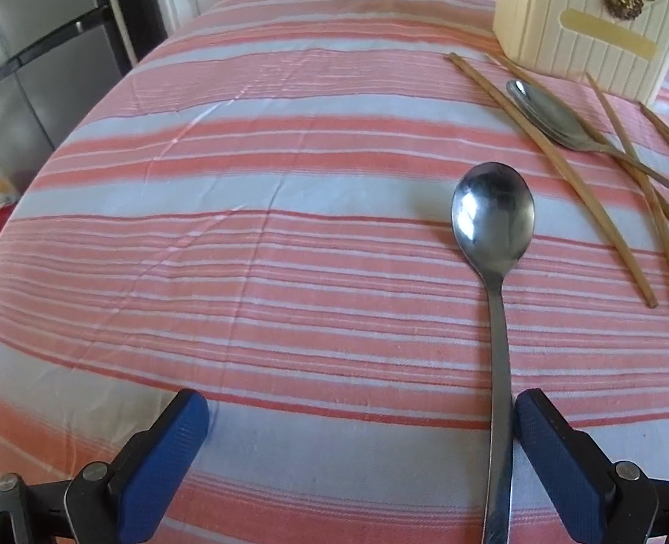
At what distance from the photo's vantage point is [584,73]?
218mm

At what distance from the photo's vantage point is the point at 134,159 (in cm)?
19.5

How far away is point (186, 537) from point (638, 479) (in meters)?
0.12

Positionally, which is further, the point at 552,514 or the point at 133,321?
the point at 133,321

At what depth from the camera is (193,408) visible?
98mm

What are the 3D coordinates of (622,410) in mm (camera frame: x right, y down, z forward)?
(101, 48, 92)

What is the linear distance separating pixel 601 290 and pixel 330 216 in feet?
0.39

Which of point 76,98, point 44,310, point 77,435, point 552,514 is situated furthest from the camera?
point 76,98

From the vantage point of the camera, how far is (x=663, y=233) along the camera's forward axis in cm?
13.1

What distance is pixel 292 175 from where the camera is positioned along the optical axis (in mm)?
168

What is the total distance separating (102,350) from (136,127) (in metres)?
0.17

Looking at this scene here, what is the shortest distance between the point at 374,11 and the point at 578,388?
389mm

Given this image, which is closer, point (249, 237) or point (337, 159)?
point (249, 237)

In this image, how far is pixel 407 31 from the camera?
27.6 centimetres

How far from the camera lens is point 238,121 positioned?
0.20 metres

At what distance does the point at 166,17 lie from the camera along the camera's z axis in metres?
0.56

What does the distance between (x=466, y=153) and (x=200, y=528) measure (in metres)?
0.20

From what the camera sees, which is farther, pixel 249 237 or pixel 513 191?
pixel 249 237

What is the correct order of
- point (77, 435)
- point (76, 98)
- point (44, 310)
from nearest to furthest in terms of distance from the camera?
point (77, 435) < point (44, 310) < point (76, 98)

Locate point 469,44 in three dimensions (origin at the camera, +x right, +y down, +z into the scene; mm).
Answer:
(115, -204, 262)

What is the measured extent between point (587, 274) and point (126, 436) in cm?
18.9

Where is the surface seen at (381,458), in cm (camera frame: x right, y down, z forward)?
(1.3, 5.4, 9.6)

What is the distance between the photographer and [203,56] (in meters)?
0.28
